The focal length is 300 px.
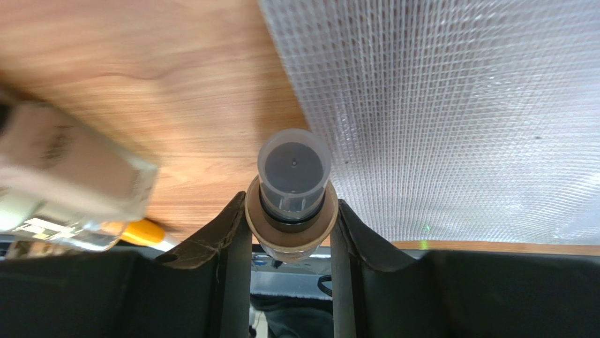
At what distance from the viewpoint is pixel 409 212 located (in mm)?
200

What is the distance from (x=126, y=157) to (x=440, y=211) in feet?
0.619

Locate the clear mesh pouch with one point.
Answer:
(458,106)

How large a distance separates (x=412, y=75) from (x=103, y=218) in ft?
0.550

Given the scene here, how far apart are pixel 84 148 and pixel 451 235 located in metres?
0.246

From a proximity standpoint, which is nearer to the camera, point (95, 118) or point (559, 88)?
point (559, 88)

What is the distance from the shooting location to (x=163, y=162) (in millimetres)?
170

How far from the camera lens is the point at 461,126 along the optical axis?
115 mm

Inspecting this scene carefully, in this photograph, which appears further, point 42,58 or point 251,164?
point 251,164

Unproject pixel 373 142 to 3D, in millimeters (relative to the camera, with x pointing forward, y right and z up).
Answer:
(132, 34, 11)

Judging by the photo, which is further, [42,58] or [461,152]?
[461,152]

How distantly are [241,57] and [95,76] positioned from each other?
0.192 feet

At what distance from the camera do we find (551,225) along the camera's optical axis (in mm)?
189

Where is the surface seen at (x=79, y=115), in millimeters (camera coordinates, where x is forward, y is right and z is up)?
(135, -97, 24)

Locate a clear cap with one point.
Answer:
(293, 172)

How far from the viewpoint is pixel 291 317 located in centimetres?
92.6

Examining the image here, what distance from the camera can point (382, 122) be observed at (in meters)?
0.119

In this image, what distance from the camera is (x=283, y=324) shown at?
928 mm

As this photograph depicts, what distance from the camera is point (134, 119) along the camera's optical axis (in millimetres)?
133
